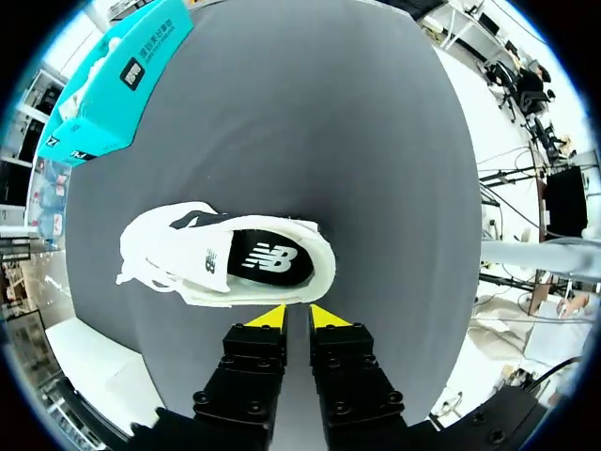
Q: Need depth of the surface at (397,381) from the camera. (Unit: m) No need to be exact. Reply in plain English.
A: From the lens, the surface at (397,381) is about 0.26 meters away.
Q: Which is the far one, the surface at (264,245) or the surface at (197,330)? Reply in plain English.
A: Of the surface at (264,245) and the surface at (197,330), the camera is farther from the surface at (197,330).
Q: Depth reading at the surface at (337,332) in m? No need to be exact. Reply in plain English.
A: The surface at (337,332) has a depth from the camera of 0.08 meters.
